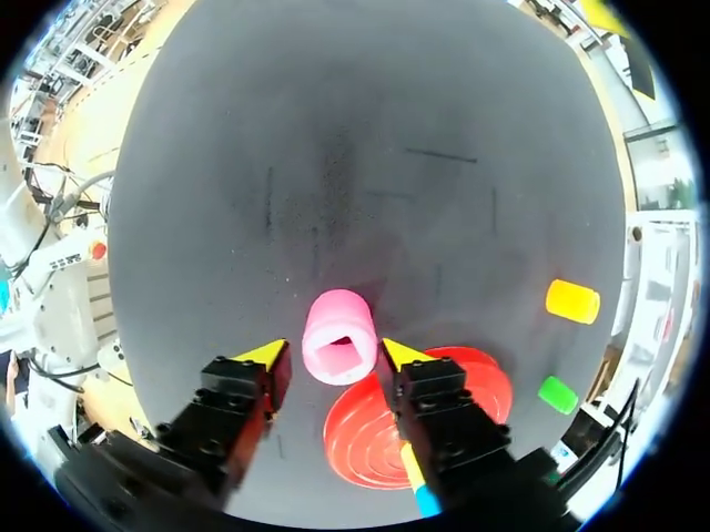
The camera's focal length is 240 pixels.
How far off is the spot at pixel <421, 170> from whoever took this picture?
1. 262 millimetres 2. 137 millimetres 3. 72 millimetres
2. 137 millimetres
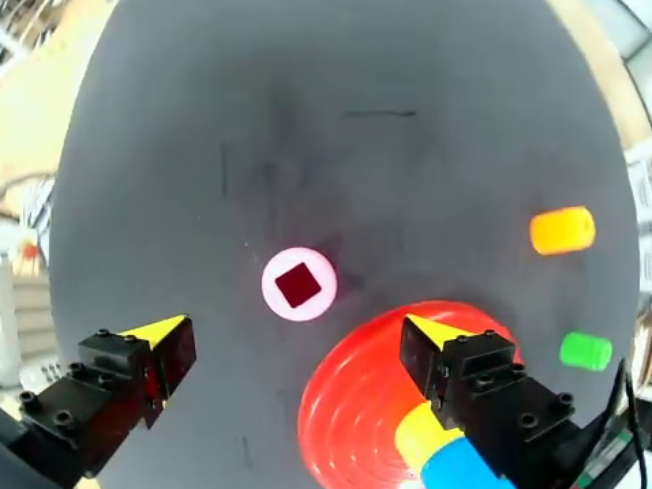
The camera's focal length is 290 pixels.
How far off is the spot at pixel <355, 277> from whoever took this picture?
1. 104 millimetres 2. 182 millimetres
2. 182 millimetres
